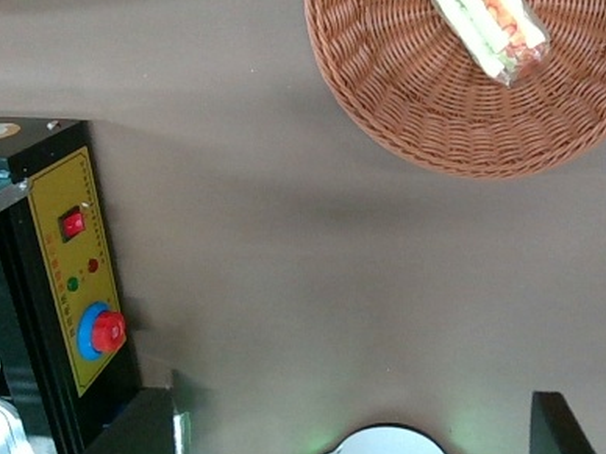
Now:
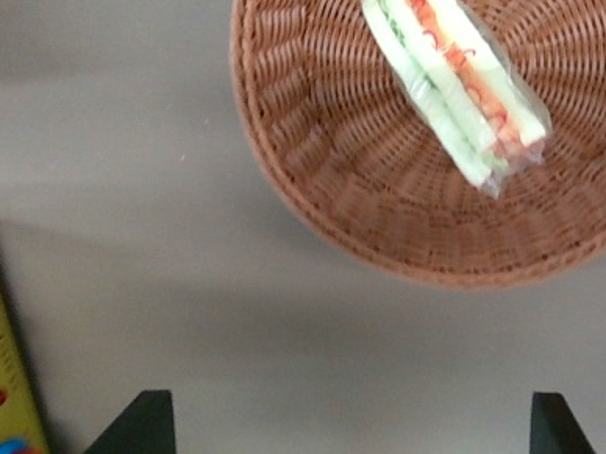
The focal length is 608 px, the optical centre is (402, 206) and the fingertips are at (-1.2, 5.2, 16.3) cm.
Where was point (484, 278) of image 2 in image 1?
[493, 169]
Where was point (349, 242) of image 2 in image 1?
[387, 136]
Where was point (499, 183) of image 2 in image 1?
[510, 74]
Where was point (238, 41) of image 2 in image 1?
out of view
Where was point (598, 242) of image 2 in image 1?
[584, 141]
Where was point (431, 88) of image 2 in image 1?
[461, 7]
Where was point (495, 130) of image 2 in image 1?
[508, 36]
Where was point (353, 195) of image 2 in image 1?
[391, 102]
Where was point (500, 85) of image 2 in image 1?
[513, 3]
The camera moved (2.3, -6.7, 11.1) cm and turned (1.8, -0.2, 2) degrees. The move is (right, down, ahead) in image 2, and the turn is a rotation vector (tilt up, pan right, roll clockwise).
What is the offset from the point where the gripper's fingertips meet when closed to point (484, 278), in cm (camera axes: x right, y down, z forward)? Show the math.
In image 1: (493, 169)
Lens distortion: small
Without the rotation = (493, 169) rotated by (-1.8, 0.2, -2) degrees = (494, 185)
Parallax in y = 185 - 278 = -93 px
Pixels from centre = 185 - 206 = -21 px
Depth = (focal length × move down - pixels from centre × move ahead) / parallax = (608 × (-6.7) - (-21) × 11.1) / (-93) = (-4073.6 - (-233.1)) / (-93) = -3840.5 / (-93) = 41.3 cm
Right of the camera = (x - centre x) × depth / focal length = (484 - 402) × 41.3 / 608 = 5.6 cm
Down from the camera = (y - centre y) × depth / focal length = (278 - 206) × 41.3 / 608 = 4.9 cm
Offset = (right, down, depth) - fingertips = (5.6, 4.9, 41.3) - (-1.2, 5.2, 16.3) = (6.8, -0.3, 25.0) cm
If I closed now, would that point be between the fingertips? no
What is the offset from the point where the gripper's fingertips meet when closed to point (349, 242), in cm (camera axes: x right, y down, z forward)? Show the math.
In image 1: (387, 136)
Lens distortion: small
Without the rotation = (387, 136) rotated by (-1.8, 0.2, -2) degrees = (387, 156)
Parallax in y = 156 - 242 = -86 px
Pixels from centre = 156 - 206 = -50 px
Depth = (focal length × move down - pixels from centre × move ahead) / parallax = (608 × (-6.7) - (-50) × 11.1) / (-86) = (-4073.6 - (-555)) / (-86) = -3518.6 / (-86) = 40.9 cm
Right of the camera = (x - centre x) × depth / focal length = (349 - 402) × 40.9 / 608 = -3.6 cm
Down from the camera = (y - centre y) × depth / focal length = (242 - 206) × 40.9 / 608 = 2.4 cm
Offset = (right, down, depth) - fingertips = (-3.6, 2.4, 40.9) - (-1.2, 5.2, 16.3) = (-2.4, -2.8, 24.6) cm
If I closed now, would that point be between the fingertips? no
